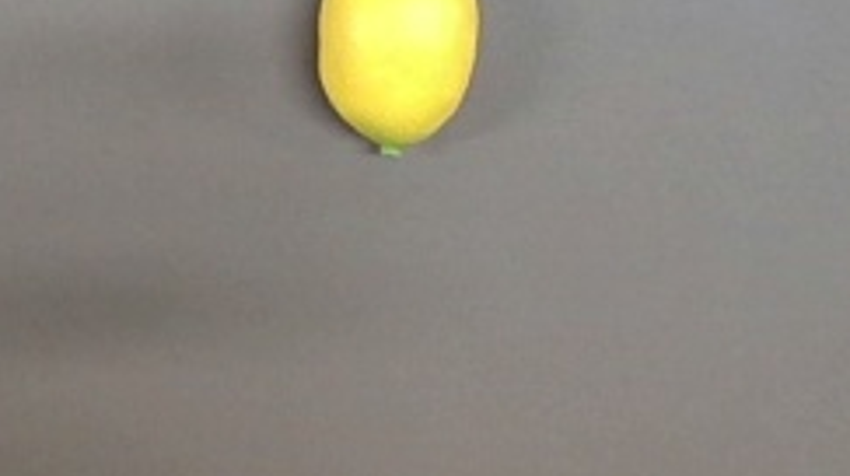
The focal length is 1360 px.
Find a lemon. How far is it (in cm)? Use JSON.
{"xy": [400, 22], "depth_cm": 51.4}
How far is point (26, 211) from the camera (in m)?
0.59
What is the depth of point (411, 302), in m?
0.60
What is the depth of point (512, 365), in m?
0.60
